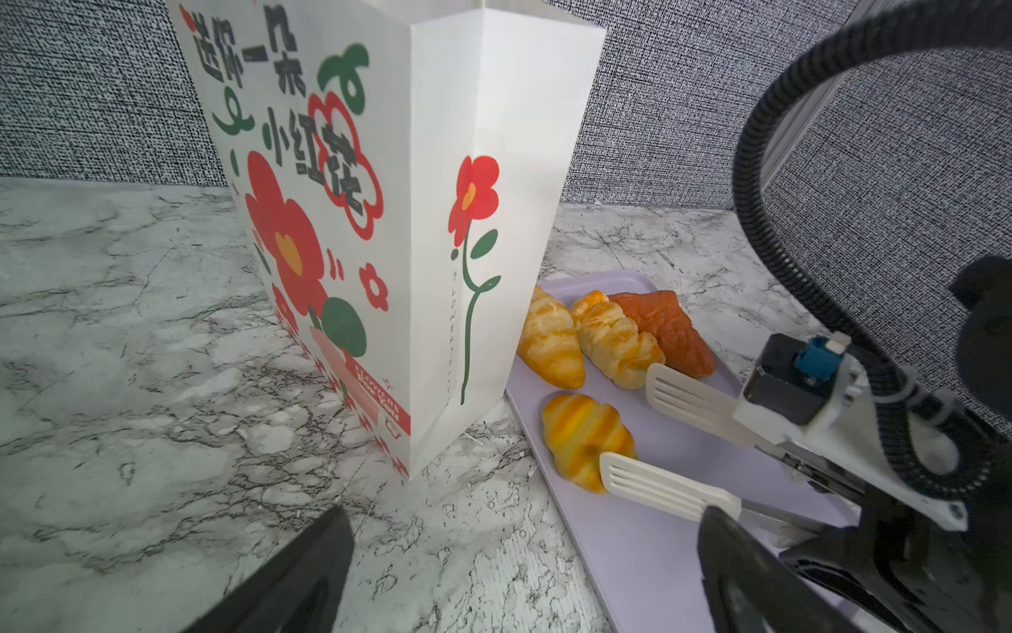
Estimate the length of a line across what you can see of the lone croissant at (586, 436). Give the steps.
True size: about 6.7 cm
Edge pixels: (556, 471), (613, 407)
Apparent size = sqrt((613 - 556)^2 + (471 - 407)^2) = 86 px
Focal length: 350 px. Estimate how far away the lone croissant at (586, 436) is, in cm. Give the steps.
Distance from the camera = focal length * true size / apparent size = 350 * 6.7 / 86 = 27.3 cm
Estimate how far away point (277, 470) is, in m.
0.257
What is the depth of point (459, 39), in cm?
10.9
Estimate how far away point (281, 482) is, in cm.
25.2
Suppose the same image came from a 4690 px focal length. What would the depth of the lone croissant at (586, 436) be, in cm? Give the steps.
Distance from the camera = focal length * true size / apparent size = 4690 * 6.7 / 86 = 365.4 cm
